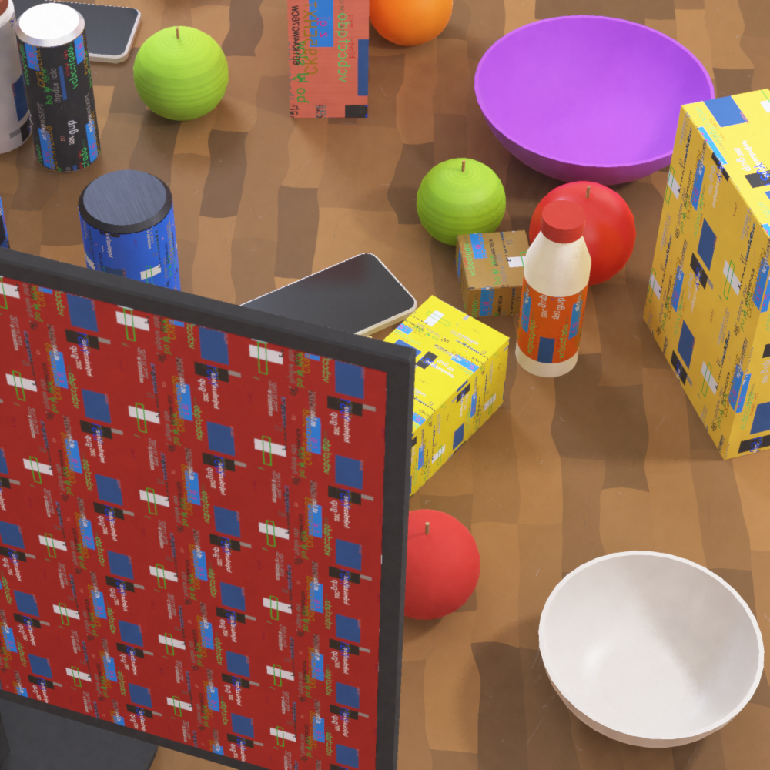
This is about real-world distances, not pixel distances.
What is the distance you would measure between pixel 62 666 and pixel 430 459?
382 mm

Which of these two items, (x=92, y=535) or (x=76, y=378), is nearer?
(x=76, y=378)

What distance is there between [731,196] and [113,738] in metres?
0.521

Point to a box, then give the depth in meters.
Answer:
(491, 272), 1.349 meters

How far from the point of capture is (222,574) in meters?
0.816

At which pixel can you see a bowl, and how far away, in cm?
(650, 648), 115.8 cm

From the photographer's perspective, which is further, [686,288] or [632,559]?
[686,288]

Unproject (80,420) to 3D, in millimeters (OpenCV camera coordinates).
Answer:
(-130, 15, 765)

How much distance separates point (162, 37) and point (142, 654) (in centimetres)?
71.7

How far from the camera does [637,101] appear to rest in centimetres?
151.7

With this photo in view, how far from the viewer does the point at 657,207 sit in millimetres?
1447

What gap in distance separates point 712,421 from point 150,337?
2.140 feet

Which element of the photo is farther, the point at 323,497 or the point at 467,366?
the point at 467,366

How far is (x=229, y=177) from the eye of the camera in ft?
4.797

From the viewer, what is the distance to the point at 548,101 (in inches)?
59.94

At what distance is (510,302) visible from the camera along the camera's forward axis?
4.436ft

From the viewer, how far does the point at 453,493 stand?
1246 millimetres

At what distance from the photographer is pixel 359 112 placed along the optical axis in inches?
59.47

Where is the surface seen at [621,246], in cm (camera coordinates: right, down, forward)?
(17.7, -10.3, 134.3)
